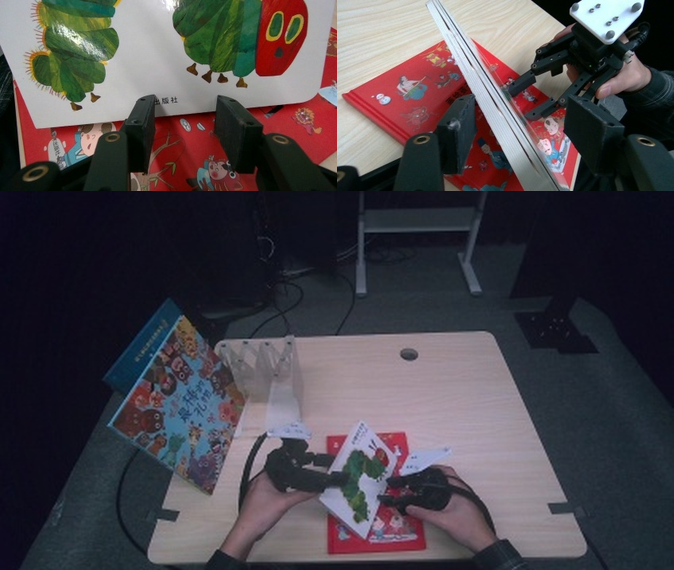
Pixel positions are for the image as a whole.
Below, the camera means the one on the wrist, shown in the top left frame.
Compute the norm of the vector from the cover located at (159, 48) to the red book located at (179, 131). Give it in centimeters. 5.4 cm
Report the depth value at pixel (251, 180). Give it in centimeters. 9.3 cm
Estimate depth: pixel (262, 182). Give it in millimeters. 64 mm
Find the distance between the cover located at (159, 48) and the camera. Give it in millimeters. 86 mm
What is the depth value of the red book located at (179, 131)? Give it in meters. 0.110 m
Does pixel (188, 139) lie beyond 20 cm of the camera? no
